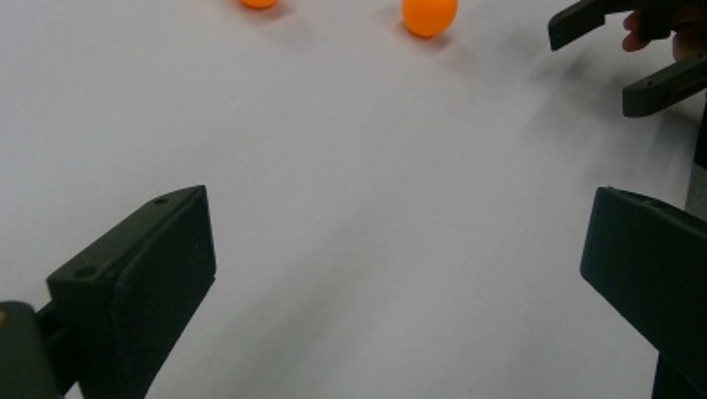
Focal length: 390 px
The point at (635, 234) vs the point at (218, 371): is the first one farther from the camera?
Nope

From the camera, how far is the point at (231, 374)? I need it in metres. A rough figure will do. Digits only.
0.14

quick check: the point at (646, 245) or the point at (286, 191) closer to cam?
point at (646, 245)

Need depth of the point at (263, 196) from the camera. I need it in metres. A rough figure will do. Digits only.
0.19

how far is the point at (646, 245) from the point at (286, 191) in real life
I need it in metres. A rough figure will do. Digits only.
0.15

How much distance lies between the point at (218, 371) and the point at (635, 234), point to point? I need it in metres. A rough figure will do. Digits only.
0.14

